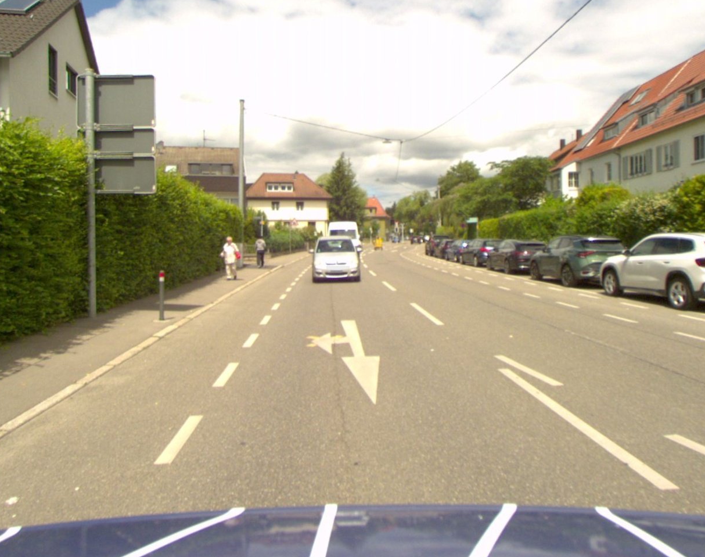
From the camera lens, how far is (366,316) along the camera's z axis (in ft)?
36.2

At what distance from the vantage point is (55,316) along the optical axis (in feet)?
28.0

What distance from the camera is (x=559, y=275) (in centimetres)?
1724

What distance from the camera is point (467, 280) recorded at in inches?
783

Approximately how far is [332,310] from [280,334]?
287cm

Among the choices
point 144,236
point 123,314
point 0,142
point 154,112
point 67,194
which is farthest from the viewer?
point 144,236

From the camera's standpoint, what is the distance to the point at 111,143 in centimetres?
967

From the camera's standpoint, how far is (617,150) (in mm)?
37297

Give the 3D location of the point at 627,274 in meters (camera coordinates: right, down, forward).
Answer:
(6.66, -0.14, 13.20)

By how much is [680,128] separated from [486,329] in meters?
28.2

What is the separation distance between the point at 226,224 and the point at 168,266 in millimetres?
8840

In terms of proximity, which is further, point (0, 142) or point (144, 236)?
point (144, 236)

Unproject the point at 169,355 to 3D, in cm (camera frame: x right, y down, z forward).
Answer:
(-276, 113, 789)

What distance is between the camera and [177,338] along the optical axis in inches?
361

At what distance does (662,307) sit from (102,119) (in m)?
13.0

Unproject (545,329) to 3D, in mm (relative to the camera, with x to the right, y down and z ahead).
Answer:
(3329, 848, 9426)

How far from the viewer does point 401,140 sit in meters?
29.9

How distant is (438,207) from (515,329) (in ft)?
158

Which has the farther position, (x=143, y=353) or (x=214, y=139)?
(x=214, y=139)

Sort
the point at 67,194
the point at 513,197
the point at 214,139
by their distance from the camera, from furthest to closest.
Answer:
the point at 214,139 > the point at 513,197 > the point at 67,194

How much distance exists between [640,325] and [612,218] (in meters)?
12.1

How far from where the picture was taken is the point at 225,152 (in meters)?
49.6

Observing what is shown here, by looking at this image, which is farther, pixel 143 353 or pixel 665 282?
pixel 665 282
